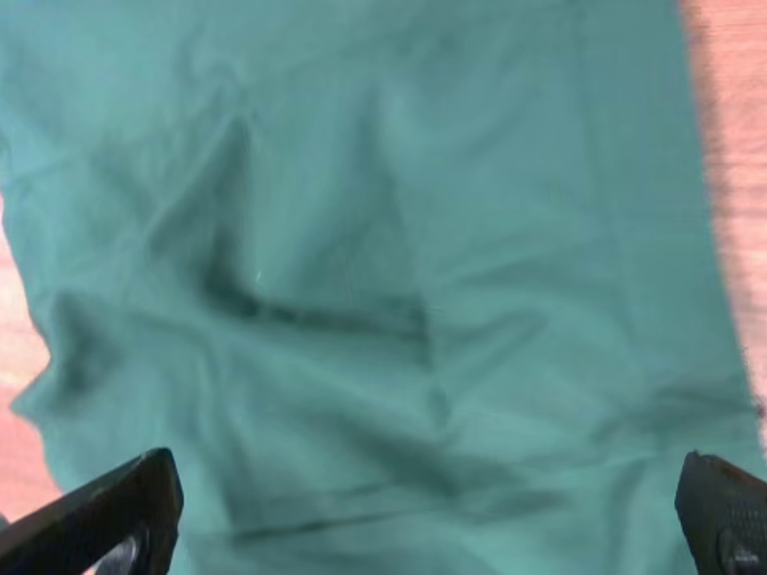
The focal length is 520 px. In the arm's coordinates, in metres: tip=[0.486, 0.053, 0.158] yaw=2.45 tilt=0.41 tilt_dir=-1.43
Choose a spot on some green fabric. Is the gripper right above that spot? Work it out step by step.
Green fabric: at (358, 232)
Spot straight below the gripper: (548, 306)
Gap right in the picture ≈ -0.103 m
Gap up in the picture ≈ 0.034 m
Picture right, in the arm's axes = (cos(yaw), sin(yaw)) = (cos(2.45), sin(2.45)) = (-0.770, 0.638)
Picture up, in the arm's axes = (-sin(yaw), cos(yaw)) = (-0.638, -0.770)
Move = gap right · picture right + gap up · picture up = -0.103 · (-0.770, 0.638) + 0.034 · (-0.638, -0.770) = (0.058, -0.092) m
Target = tip + move = (0.486, 0.053) + (0.058, -0.092) = (0.544, -0.039) m
Distance to move = √(0.058² + (-0.092)²) = 0.109 m
Lined up (within 0.02 m)? 0.109 ≥ 0.02, so no
